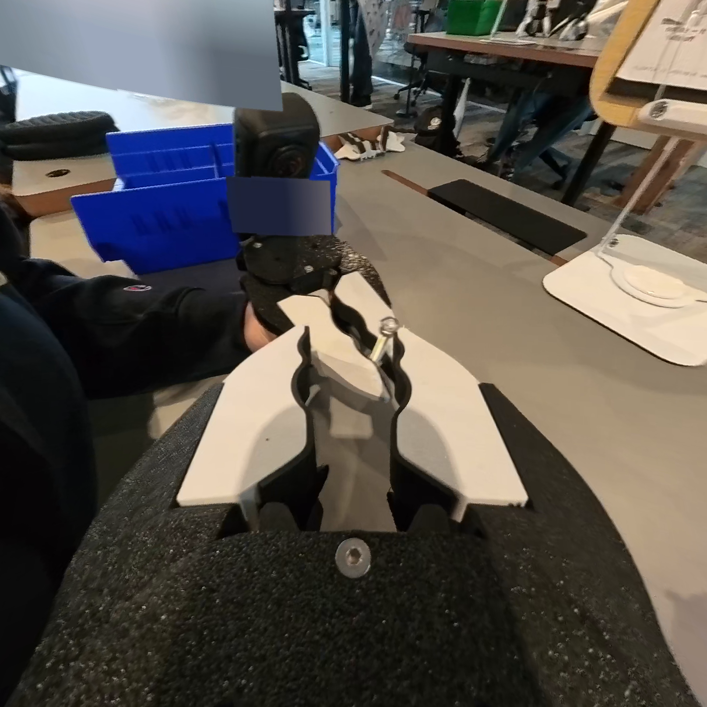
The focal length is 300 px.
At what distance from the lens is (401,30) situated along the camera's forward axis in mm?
4234

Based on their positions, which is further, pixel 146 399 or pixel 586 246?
pixel 586 246

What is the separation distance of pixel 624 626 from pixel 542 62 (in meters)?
2.021

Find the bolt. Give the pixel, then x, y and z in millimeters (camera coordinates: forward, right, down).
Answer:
[382,344], at (167, 16, -5)

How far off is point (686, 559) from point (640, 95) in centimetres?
39.7

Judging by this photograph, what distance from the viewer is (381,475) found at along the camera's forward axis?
22.6cm

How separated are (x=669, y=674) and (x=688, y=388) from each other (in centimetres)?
35.9

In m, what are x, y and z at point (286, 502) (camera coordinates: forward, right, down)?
(0.070, -0.016, 0.035)

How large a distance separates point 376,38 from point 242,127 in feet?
11.764

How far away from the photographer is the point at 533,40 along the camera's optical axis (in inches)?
59.33

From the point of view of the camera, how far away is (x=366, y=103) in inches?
124.95

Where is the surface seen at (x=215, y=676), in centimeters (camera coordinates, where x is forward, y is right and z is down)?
(3.7, -1.7, 4.1)

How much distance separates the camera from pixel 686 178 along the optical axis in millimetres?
2253

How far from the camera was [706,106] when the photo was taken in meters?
0.251

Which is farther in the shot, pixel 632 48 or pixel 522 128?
pixel 522 128

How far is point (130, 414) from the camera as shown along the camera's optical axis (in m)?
0.257

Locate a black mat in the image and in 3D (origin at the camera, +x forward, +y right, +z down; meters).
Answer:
(505,214), at (0.491, 0.251, -0.230)

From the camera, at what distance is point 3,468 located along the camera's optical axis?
12.7cm

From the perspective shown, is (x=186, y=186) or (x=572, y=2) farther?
(x=572, y=2)
